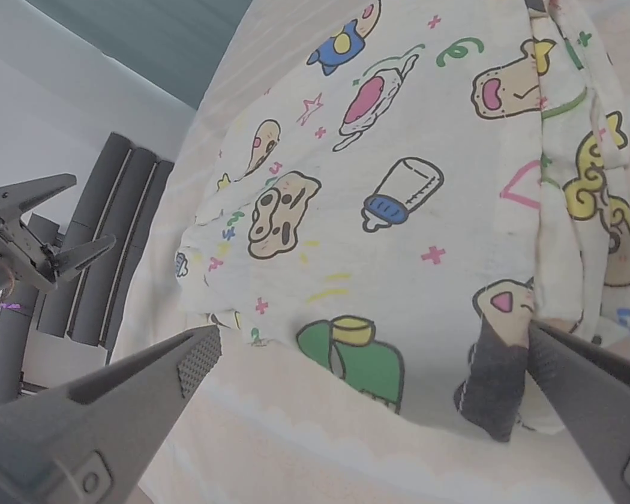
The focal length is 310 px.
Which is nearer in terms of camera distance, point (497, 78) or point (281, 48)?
point (497, 78)

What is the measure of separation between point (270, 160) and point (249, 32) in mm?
597

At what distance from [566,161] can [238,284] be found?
154 millimetres

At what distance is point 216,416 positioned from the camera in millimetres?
229

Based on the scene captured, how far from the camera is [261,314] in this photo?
0.463 ft

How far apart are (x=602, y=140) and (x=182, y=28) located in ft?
6.948

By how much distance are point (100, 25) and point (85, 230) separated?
124.6 centimetres

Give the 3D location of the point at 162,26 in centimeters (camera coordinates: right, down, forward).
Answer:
(-98.6, -129.2, 147.9)

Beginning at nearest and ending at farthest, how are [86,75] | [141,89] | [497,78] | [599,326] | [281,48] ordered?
1. [599,326]
2. [497,78]
3. [281,48]
4. [86,75]
5. [141,89]

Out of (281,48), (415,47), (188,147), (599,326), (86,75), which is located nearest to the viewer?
(599,326)

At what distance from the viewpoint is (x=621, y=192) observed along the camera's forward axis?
0.258 ft

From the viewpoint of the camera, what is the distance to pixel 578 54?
0.295 feet

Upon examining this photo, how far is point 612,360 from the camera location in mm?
51

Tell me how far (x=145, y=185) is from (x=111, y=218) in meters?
0.301

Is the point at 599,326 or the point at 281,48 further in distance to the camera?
the point at 281,48

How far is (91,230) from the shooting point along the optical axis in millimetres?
1547

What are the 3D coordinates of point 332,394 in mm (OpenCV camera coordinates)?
(7, 75, 161)

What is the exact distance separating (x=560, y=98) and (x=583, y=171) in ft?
0.099

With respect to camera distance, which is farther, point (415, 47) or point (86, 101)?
point (86, 101)

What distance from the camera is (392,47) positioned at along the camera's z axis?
0.136 metres

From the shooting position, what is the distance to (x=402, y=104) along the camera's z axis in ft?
0.417

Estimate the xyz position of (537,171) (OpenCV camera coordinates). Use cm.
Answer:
(7.8, -2.5, 8.9)

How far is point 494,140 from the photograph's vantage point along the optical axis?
10.0 centimetres
